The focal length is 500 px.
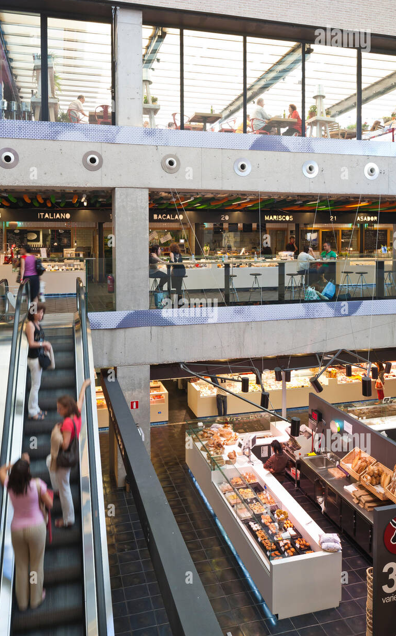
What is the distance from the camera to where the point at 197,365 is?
12.2 m

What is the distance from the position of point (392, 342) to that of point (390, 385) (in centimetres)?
454

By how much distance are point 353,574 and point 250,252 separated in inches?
618

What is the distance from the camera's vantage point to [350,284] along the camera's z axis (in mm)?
12557

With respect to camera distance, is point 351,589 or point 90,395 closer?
point 90,395

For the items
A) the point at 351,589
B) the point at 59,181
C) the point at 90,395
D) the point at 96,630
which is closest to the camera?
the point at 96,630

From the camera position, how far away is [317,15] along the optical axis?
11.7 metres

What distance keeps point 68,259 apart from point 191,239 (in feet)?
23.4

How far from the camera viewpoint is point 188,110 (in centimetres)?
1136

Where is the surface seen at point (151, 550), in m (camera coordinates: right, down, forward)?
(-0.54, 2.67, 5.65)

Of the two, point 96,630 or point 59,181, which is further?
point 59,181

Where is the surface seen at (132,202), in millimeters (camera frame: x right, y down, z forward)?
(-1402, -2452, 10712)

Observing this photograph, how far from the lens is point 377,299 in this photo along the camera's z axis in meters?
12.9

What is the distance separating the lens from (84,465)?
520 cm

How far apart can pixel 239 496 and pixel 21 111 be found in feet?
28.6

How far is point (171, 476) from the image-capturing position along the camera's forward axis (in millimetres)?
11682

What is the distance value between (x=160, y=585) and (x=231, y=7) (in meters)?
11.3

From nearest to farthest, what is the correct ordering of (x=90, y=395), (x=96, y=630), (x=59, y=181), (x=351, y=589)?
1. (x=96, y=630)
2. (x=90, y=395)
3. (x=351, y=589)
4. (x=59, y=181)

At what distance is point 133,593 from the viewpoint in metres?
7.65

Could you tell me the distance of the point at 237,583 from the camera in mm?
7919

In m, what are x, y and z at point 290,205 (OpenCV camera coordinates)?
(3.43, -4.19, 18.83)

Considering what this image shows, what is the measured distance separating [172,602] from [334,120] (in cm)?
1143

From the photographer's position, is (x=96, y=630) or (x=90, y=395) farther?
(x=90, y=395)
